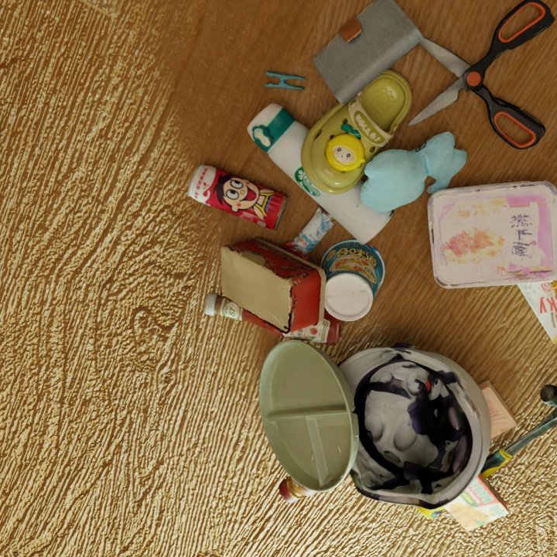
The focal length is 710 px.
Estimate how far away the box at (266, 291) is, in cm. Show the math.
Edges: (220, 258), (324, 311)
Actual span ≈ 16.2 cm
Span in the image = √((324 - 220)² + (311 - 258)²) = 117 px
Distance from the camera = focal length × actual span / span in the image = 710 × 16.2 / 117 = 98.3 cm
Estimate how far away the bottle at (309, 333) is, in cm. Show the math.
Edges: (204, 305), (339, 334)
Actual span ≈ 20.6 cm
Span in the image = √((339 - 204)² + (334 - 305)²) = 138 px
Distance from the camera = focal length × actual span / span in the image = 710 × 20.6 / 138 = 106.0 cm
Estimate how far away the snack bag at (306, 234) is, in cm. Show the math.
Edges: (329, 214), (292, 253)
Actual span ≈ 7.8 cm
Span in the image = √((329 - 292)² + (253 - 214)²) = 54 px
Distance from the camera = focal length × actual span / span in the image = 710 × 7.8 / 54 = 102.6 cm
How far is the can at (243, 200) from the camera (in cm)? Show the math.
Edges: (190, 179), (282, 214)
Actual span ≈ 13.7 cm
Span in the image = √((282 - 190)² + (214 - 179)²) = 98 px
Distance from the camera = focal length × actual span / span in the image = 710 × 13.7 / 98 = 99.3 cm
